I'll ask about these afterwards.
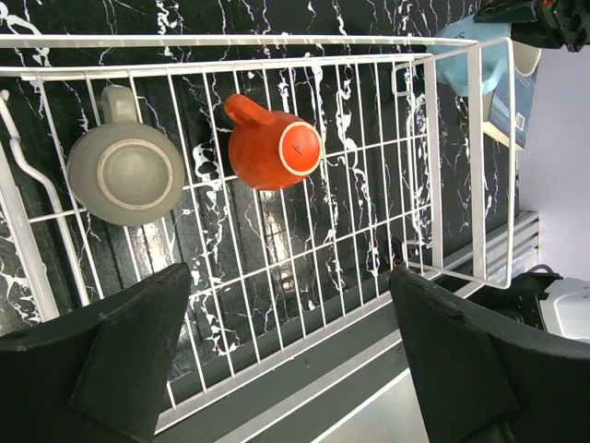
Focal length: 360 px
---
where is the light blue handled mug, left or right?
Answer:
right
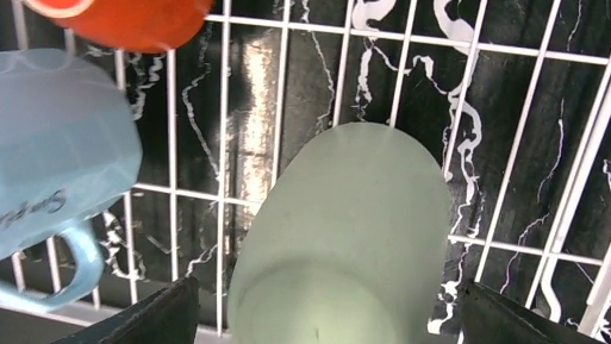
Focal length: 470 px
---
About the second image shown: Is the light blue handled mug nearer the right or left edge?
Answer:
left
